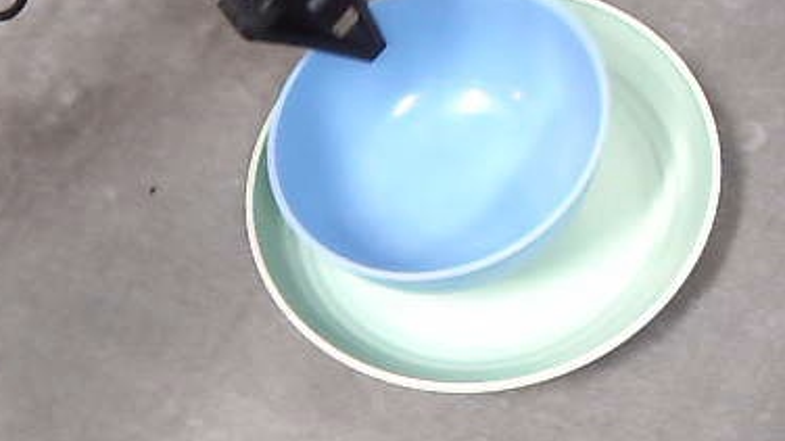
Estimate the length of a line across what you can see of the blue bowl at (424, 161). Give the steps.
Real span ≈ 13.9 cm
Edges: (307, 240), (577, 23)
Span in pixels = √((577 − 307)² + (240 − 23)²) = 346 px
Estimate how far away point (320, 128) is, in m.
0.411
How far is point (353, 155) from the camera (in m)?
0.423
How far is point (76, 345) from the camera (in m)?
0.428
